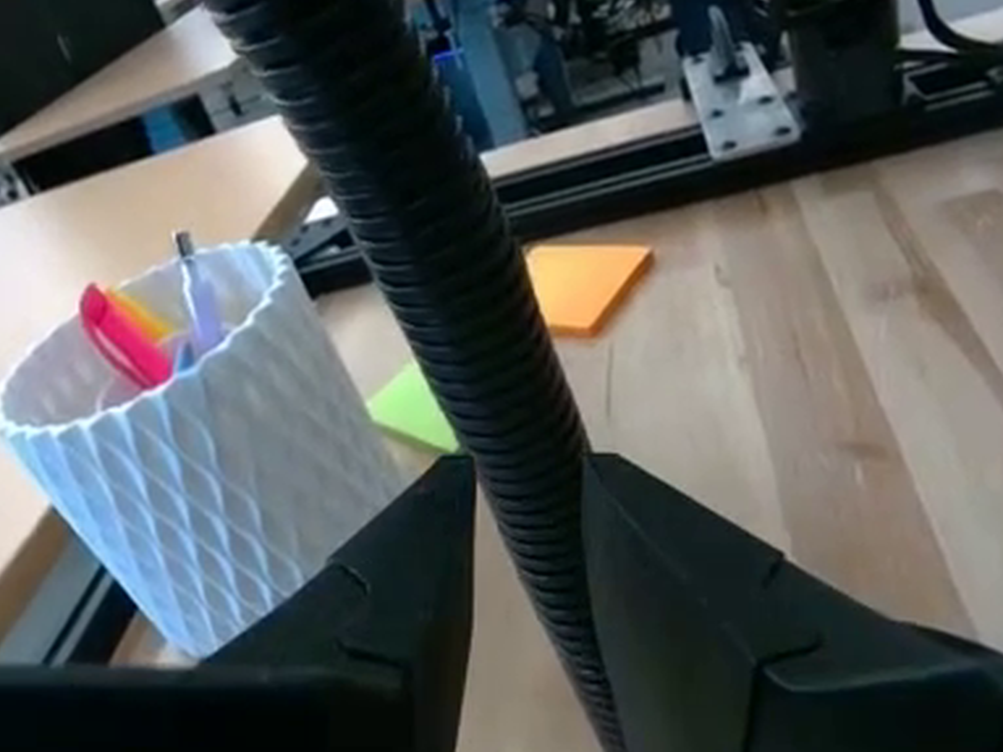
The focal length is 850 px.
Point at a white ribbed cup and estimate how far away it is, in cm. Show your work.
Position in the image: (208, 483)
Edge pixels: (77, 533), (333, 346)
Size in pixels = sqrt((333 - 77)**2 + (533 - 346)**2) = 317 px
Actual size ~ 10.9 cm
Distance = focal length * actual size / size in pixels = 850 * 10.9 / 317 = 29.2 cm
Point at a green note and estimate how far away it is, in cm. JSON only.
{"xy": [412, 412], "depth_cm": 41.4}
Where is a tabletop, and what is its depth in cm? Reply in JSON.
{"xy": [980, 365], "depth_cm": 32.0}
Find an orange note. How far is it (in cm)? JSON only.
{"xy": [585, 281], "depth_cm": 45.9}
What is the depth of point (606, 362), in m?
0.404
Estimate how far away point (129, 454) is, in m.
0.266
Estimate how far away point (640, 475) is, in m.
0.099
